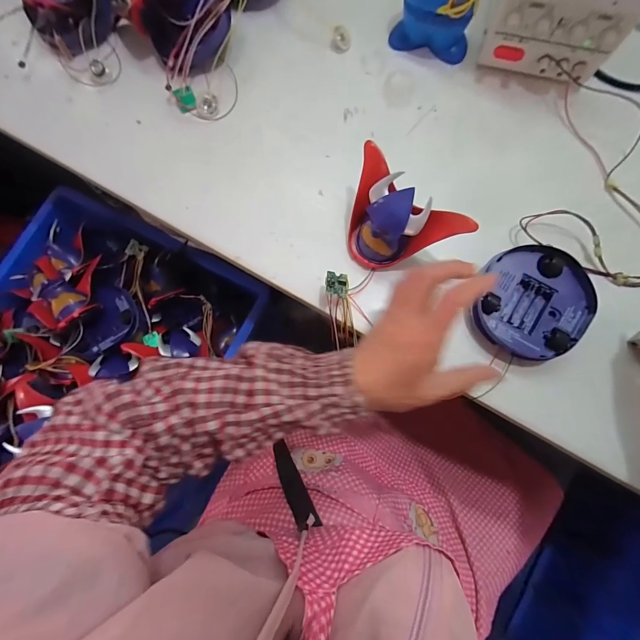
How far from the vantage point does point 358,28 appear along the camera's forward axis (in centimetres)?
42.9

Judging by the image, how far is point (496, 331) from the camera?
12.96 inches

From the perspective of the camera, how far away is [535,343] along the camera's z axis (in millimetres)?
327

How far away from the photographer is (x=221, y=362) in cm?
29.5

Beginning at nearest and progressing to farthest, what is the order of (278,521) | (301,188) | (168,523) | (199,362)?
(199,362) → (278,521) → (301,188) → (168,523)

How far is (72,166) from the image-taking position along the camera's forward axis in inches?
15.64

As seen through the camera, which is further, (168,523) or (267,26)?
(168,523)

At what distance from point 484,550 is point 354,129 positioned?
1.848ft

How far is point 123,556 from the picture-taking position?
19.1cm

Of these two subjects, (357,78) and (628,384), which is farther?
(357,78)

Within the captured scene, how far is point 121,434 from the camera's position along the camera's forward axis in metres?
0.237

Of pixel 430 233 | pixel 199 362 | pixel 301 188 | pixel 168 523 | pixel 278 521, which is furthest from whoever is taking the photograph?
pixel 168 523

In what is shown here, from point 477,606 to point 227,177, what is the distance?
0.596 metres

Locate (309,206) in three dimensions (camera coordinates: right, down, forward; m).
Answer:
(-0.012, -0.130, 0.387)

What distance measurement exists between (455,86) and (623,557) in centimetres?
69.3

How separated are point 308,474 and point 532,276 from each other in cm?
33.0

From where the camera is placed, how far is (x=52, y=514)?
0.618ft

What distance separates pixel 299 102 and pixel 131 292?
0.360m

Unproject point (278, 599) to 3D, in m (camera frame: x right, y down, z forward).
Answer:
(-0.024, 0.160, 0.194)

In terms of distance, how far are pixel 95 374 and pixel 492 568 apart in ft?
1.911

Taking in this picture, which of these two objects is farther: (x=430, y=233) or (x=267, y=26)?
(x=267, y=26)

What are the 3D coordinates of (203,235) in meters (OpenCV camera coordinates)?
(-0.129, -0.094, 0.375)

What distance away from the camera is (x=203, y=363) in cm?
29.2
